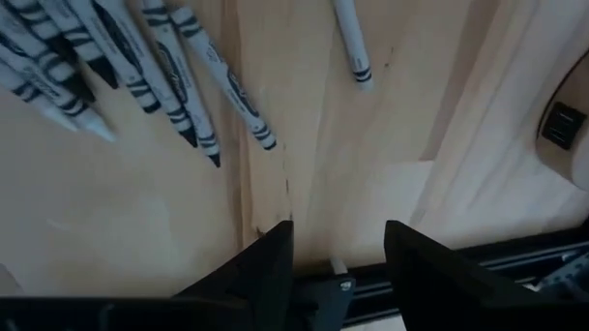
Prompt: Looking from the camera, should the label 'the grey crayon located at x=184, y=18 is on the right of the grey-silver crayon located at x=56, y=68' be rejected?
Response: No.

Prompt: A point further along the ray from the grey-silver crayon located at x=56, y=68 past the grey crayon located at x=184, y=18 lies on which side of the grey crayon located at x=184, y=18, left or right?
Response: Right.

